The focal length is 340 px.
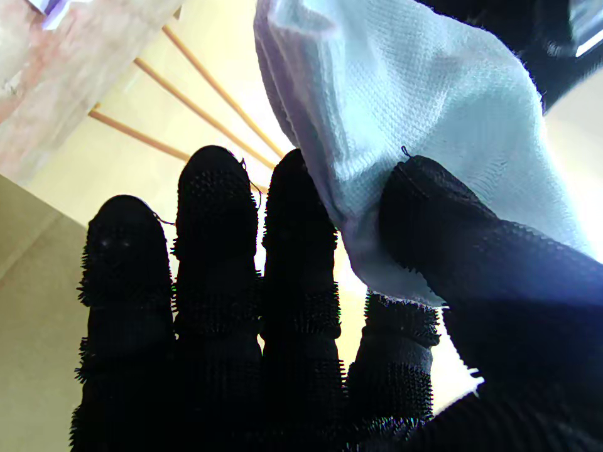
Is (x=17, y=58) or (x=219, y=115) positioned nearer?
(x=17, y=58)

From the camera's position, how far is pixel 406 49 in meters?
0.09

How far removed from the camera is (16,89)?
0.952 ft

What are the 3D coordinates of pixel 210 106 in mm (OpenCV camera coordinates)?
(-140, -184, 530)

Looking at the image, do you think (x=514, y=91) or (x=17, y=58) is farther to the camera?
(x=17, y=58)

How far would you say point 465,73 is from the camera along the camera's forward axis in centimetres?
9.0

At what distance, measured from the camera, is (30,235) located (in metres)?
0.23

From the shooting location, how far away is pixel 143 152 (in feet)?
1.64

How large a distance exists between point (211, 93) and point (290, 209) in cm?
49.3

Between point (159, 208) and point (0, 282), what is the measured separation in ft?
0.97

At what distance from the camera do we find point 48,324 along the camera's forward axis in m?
0.22

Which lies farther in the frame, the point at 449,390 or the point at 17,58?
the point at 449,390

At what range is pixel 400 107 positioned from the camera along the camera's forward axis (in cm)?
8.9

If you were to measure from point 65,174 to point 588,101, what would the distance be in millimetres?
1136

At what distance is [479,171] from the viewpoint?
98 mm

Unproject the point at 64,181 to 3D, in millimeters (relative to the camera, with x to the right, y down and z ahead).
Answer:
(-323, -61, 465)

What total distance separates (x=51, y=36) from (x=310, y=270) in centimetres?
33.4

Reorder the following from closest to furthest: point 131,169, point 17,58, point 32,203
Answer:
point 32,203
point 17,58
point 131,169

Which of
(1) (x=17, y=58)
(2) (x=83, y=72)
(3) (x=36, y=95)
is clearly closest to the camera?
(1) (x=17, y=58)

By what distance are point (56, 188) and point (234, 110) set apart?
27.5 centimetres

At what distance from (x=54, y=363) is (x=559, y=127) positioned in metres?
1.01

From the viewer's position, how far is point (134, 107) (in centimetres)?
49.2

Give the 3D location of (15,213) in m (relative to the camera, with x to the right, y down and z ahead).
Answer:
(-0.192, -0.008, 0.229)
